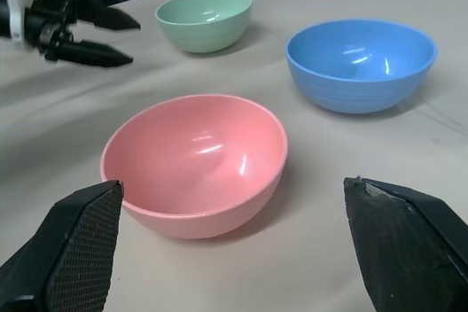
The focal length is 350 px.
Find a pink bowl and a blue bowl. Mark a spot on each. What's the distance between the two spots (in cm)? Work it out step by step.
Pink bowl: pixel (198, 160), depth ≈ 30.1 cm
Blue bowl: pixel (353, 66), depth ≈ 36.3 cm
Difference across the image ≈ 18.9 cm
Depth difference = 36.3 - 30.1 = 6.2 cm
Total distance = √(difference across the image² + depth difference²) = √(18.9² + 6.2²) = 19.9 cm
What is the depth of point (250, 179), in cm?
27.1
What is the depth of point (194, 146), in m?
0.300
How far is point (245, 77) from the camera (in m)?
0.410
